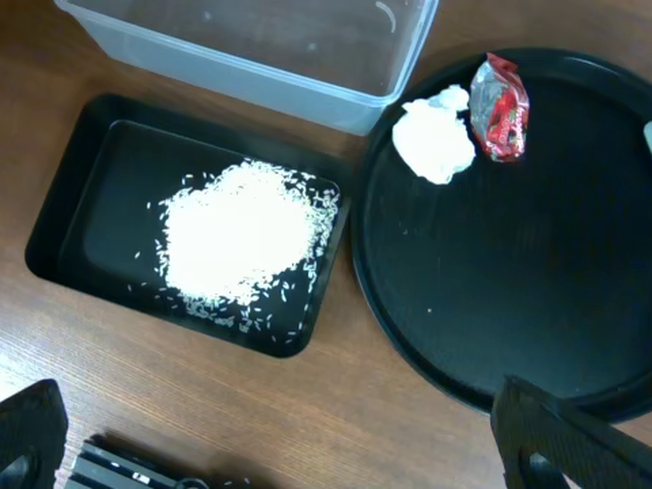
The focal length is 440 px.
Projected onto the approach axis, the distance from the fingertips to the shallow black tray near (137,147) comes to 37.6 centimeters.
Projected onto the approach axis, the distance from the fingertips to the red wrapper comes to 35.5 centimeters.
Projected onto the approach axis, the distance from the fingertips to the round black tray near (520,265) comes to 29.8 centimeters.
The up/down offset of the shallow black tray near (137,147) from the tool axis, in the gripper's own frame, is 3.6 centimeters down.
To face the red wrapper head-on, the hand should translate 20.3 centimeters to the right and 1.4 centimeters up.
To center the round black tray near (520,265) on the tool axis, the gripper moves 22.8 centimeters to the right and 13.0 centimeters down.
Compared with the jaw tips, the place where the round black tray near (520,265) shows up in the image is higher.
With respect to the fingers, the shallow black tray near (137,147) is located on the left.
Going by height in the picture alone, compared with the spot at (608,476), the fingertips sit higher.
